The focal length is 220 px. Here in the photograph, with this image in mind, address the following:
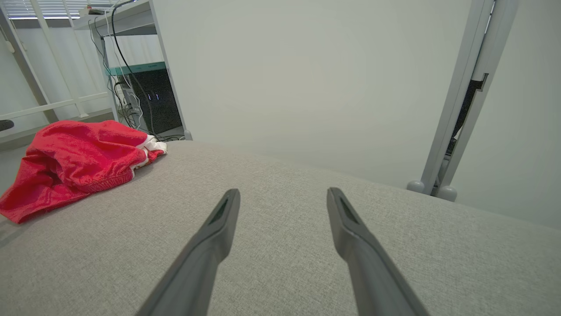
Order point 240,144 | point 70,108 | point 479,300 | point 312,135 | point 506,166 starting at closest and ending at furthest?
1. point 479,300
2. point 506,166
3. point 312,135
4. point 240,144
5. point 70,108

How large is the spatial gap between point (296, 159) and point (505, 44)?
0.550 metres

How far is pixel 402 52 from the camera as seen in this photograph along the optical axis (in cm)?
45.7

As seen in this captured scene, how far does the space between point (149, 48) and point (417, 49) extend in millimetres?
2534

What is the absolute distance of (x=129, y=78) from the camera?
4.808ft

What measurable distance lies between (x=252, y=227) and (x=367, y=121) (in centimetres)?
45.4

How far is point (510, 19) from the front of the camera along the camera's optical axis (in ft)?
1.151

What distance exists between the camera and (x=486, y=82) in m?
0.408

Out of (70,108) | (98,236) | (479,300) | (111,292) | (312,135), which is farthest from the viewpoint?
(70,108)

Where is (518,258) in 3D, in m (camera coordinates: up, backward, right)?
(-0.082, -0.201, 0.236)

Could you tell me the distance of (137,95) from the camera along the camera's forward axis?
154.8cm

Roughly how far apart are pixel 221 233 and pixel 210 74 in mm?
839

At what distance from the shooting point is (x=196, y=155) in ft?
1.518

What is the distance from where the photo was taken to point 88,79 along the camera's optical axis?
6.759 ft

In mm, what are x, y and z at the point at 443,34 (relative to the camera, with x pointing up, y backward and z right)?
(276, -408, 321)

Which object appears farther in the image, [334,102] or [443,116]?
[334,102]

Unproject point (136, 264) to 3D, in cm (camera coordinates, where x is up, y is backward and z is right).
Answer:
(-8.9, -21.5, -14.5)

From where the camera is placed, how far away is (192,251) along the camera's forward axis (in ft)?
0.232

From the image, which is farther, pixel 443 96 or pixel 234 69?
pixel 234 69

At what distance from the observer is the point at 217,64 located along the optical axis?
745 mm

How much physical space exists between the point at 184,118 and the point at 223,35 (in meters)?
0.447

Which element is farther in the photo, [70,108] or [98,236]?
[70,108]

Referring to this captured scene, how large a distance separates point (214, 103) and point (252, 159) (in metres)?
0.515
